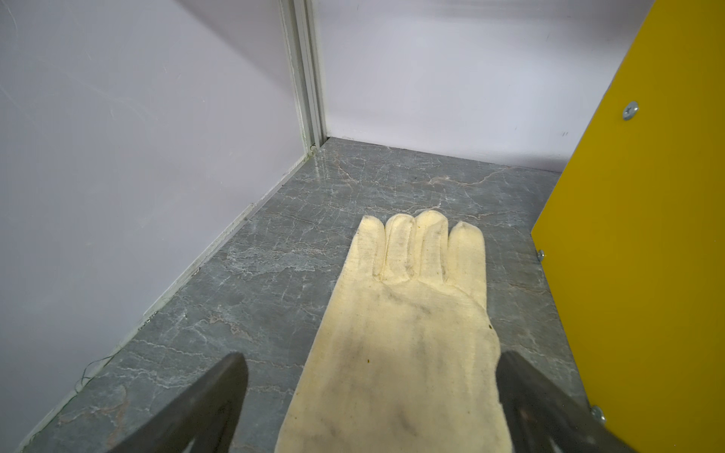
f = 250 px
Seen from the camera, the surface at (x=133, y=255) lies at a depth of 0.23 meters.
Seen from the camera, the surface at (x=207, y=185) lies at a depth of 0.29 meters.
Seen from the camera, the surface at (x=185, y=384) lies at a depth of 0.19 meters.
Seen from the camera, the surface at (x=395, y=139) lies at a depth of 0.45 meters.
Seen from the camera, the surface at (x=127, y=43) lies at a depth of 0.20 meters.
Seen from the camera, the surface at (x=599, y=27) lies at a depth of 0.30 meters.
